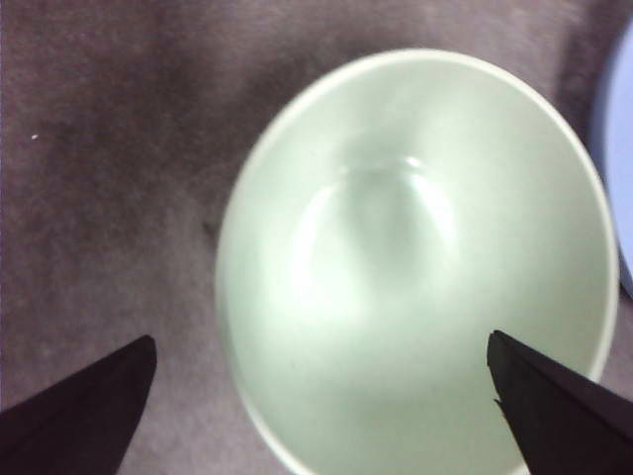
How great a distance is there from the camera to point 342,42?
0.189 m

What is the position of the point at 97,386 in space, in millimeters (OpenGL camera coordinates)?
(-48, -31, -95)

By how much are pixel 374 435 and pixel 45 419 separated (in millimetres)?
106

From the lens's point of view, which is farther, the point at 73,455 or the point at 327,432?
the point at 327,432

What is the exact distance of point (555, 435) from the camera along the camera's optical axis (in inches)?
3.61

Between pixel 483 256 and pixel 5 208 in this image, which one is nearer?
pixel 5 208

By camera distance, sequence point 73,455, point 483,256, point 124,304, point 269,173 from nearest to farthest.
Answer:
1. point 73,455
2. point 269,173
3. point 124,304
4. point 483,256

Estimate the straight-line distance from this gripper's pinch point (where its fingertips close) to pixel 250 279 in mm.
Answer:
41

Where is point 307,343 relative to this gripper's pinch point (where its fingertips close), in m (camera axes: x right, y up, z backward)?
(-0.007, -0.011, -0.049)

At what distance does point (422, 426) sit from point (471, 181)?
3.84 inches

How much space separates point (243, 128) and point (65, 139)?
0.063 m

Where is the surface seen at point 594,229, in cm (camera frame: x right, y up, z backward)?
(9.8, 0.3, -16.4)

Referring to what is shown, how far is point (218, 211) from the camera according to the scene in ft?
0.571

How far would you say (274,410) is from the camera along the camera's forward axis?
0.436ft

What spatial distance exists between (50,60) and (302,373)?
14.2 centimetres

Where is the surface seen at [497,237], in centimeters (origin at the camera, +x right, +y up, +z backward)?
(7.4, 0.0, -19.0)

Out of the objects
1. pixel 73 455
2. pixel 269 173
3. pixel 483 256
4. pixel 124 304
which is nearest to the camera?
pixel 73 455

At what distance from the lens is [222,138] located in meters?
0.174

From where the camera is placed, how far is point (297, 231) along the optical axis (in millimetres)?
177

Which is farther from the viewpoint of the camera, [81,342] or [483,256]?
[483,256]

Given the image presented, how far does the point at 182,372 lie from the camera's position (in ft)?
0.557

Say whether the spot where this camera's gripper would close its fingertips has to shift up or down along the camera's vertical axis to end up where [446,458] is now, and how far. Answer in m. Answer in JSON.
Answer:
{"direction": "down", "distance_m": 0.044}

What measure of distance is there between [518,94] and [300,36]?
89 mm

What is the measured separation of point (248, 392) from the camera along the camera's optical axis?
0.124 metres

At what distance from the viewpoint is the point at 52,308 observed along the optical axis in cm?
15.7

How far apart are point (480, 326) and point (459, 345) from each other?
0.040 feet

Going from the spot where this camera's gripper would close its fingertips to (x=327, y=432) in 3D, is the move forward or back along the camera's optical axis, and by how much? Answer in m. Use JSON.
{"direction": "forward", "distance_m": 0.023}
